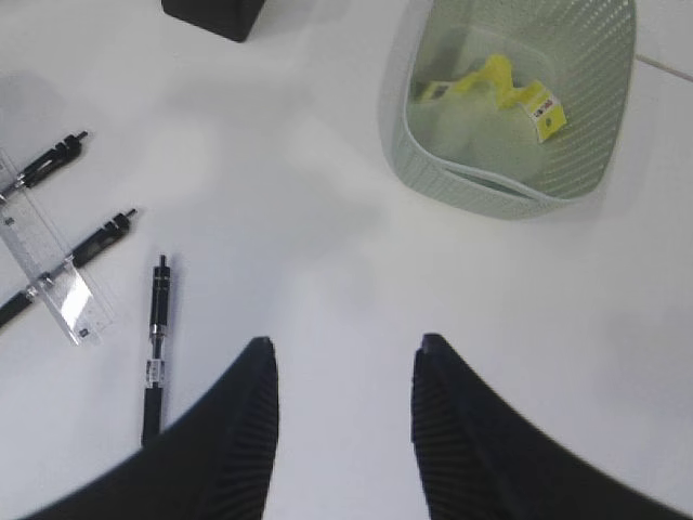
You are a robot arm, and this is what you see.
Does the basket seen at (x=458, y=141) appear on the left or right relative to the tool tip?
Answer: right
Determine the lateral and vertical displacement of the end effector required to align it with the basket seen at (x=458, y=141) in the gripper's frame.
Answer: right by 4.1 inches, then down by 1.5 inches
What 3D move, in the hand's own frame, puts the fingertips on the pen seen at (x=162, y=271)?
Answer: left by 4.9 inches, then down by 4.1 inches, then forward by 9.5 inches
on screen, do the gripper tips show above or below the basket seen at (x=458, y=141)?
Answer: below
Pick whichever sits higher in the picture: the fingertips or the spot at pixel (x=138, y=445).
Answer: the fingertips
